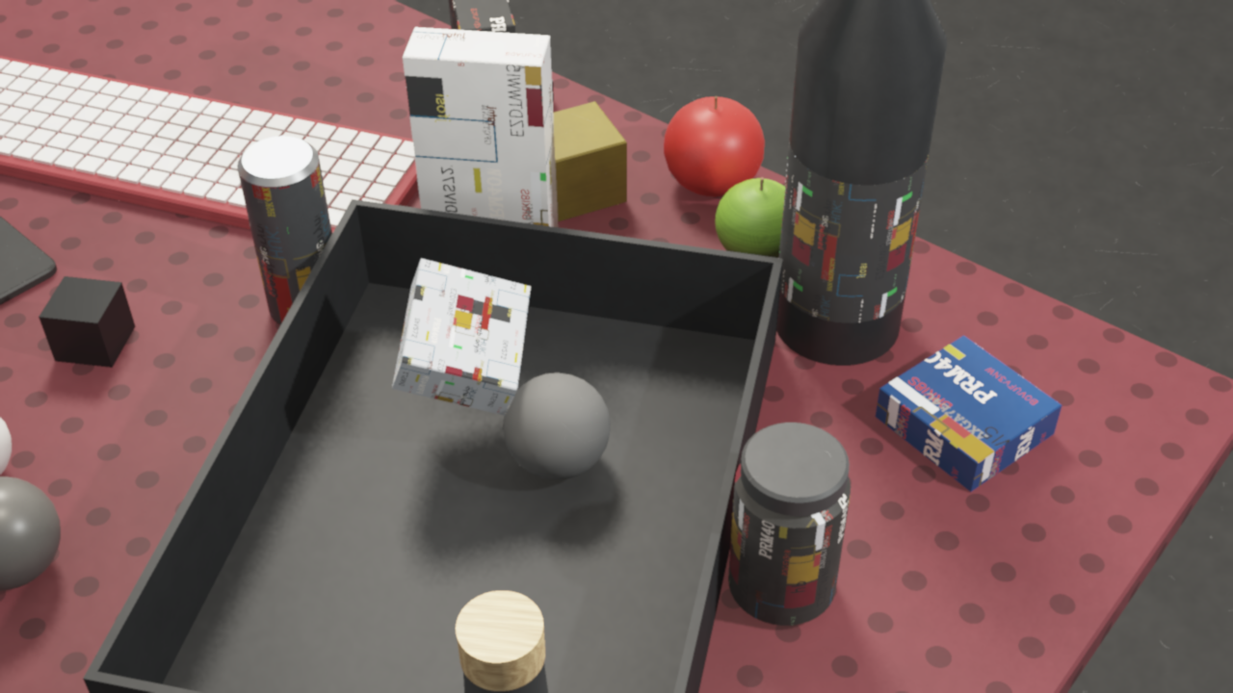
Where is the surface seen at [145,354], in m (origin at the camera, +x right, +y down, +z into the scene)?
(-0.324, 0.006, 1.058)

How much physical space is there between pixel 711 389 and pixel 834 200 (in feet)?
0.518

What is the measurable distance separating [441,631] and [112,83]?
625mm

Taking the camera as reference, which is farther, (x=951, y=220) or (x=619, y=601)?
(x=951, y=220)

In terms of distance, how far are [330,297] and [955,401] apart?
41.8 centimetres

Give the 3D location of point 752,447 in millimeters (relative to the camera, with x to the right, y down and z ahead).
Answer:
(74, 55, 837)

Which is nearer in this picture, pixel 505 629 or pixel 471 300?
pixel 505 629

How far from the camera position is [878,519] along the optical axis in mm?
947

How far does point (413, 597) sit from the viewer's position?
2.963ft

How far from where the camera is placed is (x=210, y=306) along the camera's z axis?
43.02 inches

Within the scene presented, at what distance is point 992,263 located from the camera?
2.053 meters

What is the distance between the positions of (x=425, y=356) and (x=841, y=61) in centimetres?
30.0

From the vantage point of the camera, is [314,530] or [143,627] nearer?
[143,627]

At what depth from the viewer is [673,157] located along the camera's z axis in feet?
3.763

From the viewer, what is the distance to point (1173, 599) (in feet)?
5.420

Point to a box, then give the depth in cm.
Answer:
(967, 412), 97.3 cm

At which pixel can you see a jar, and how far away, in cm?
(788, 523), 82.2 cm

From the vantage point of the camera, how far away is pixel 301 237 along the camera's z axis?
3.325 feet

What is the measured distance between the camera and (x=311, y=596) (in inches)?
35.60
